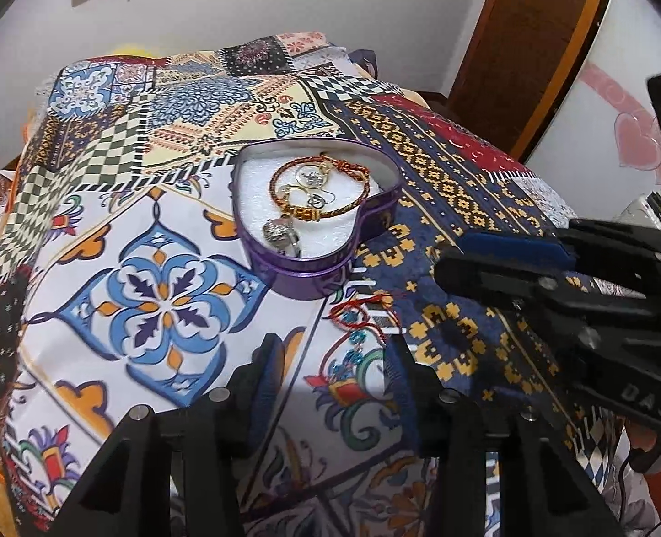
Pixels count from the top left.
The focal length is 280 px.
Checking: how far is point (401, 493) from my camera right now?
About 8.6 centimeters.

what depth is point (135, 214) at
Approximately 14.8 centimeters.

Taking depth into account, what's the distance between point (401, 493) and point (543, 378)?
Somewhere around 10.2 centimeters.

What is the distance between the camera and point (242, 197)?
I'd say 14.9 centimeters.

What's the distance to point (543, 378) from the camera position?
The depth is 11.7 centimeters.

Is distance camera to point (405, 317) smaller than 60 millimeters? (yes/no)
no

